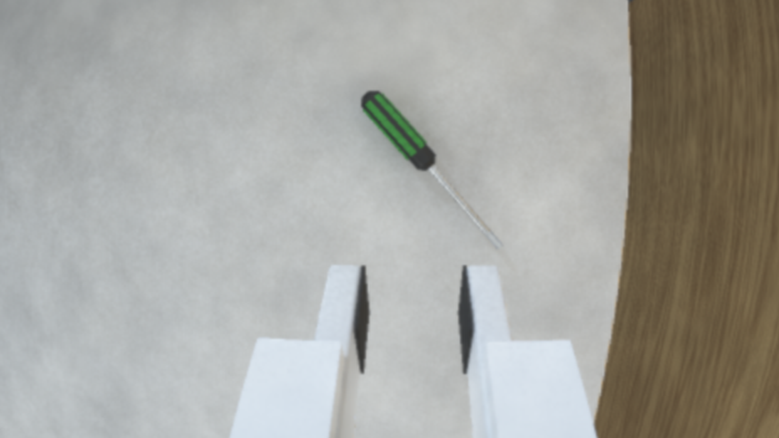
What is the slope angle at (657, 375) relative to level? ~90°
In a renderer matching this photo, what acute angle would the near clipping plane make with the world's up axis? ~83°
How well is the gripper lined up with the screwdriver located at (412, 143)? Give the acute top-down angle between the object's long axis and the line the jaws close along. ~48°
